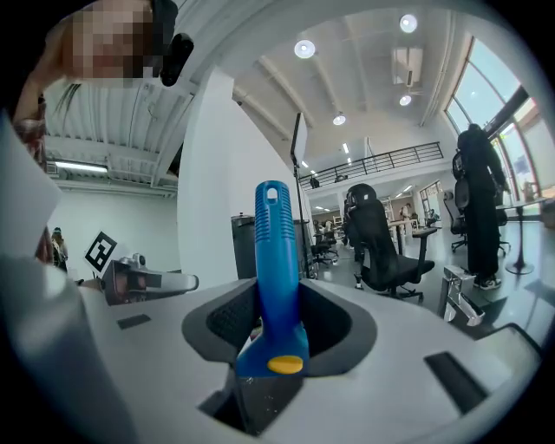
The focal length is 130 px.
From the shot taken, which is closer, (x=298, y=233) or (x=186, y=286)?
(x=186, y=286)

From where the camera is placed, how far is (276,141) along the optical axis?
606.0cm

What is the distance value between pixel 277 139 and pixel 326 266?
245.54 inches

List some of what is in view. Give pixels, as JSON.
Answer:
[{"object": "handle", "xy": [276, 252]}]

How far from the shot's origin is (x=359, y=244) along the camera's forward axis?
106.1 centimetres

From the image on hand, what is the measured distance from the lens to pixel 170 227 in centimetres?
311.0

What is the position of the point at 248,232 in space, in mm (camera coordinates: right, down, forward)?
(-242, 113, 1006)

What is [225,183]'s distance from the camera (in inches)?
28.21

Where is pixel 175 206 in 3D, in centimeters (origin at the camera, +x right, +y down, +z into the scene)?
(-308.0, -34.4, 329.9)

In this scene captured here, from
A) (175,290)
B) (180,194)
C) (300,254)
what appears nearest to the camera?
(175,290)

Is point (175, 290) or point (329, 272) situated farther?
point (329, 272)

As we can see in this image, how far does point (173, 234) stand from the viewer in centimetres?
314.4

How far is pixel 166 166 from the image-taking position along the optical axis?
77.56 inches

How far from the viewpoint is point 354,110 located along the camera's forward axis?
4.25 m

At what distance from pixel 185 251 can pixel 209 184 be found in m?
0.37

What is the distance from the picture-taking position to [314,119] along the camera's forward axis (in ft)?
17.53

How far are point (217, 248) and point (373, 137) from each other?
23.032 feet

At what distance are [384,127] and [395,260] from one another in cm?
642.4
